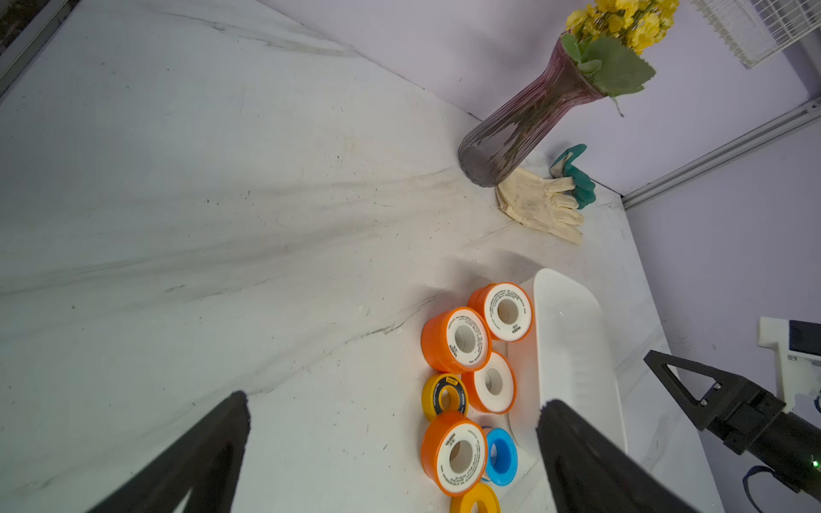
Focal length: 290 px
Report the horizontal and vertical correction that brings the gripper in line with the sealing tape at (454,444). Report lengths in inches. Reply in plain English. Getting the TCP in line with the sealing tape at (454,444) takes 2.1 inches right and 8.6 inches down.
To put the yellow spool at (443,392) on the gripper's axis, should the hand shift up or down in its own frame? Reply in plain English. In the gripper's own frame, pointing straight at the yellow spool at (443,392) requires the gripper to move down.
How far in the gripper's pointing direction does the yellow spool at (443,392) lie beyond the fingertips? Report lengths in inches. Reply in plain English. The yellow spool at (443,392) lies ahead of the gripper tips, along the gripper axis, by 6.8 inches.
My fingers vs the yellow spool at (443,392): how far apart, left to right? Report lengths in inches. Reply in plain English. Measured left/right from the fingertips, the yellow spool at (443,392) sits 1.8 inches right.
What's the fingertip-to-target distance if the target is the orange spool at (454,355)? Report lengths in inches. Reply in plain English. Measured at the fingertips, my distance to the orange spool at (454,355) is 9.8 inches.
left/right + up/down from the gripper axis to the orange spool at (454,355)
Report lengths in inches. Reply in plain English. In gripper coordinates, pointing the fingers straight at the orange spool at (454,355) calls for a shift of 2.3 inches right and 6.3 inches down.
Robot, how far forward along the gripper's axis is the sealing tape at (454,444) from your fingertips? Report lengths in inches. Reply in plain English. Along the tool axis, the sealing tape at (454,444) sits beyond the tool tip by 4.8 inches.
